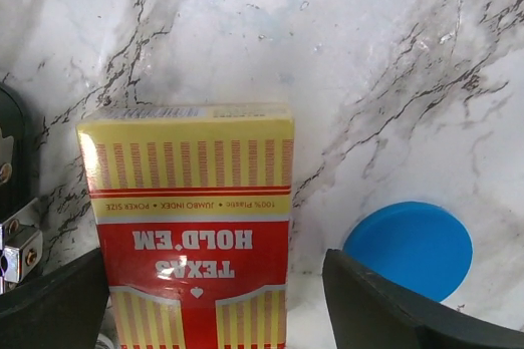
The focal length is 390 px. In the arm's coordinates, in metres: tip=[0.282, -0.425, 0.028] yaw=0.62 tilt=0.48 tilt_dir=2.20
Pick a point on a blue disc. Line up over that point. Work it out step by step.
Blue disc: pixel (411, 242)
Spot straight below the gripper: (217, 258)
Offset right in the picture ≈ 0.075 m
Offset up in the picture ≈ 0.004 m
Picture right, in the arm's axes = (cos(yaw), sin(yaw)) = (cos(0.62), sin(0.62)) = (0.814, 0.581)
Picture up, in the arm's axes = (-sin(yaw), cos(yaw)) = (-0.581, 0.814)
Move = offset right × picture right + offset up × picture up = 0.075 × (0.814, 0.581) + 0.004 × (-0.581, 0.814) = (0.059, 0.047) m
New position = tip + move = (0.282, -0.425) + (0.059, 0.047) = (0.341, -0.378) m
Length of the move = √(0.059² + 0.047²) = 0.075 m
Lined up before moving (within 0.02 m)? 0.075 ≥ 0.02, so no
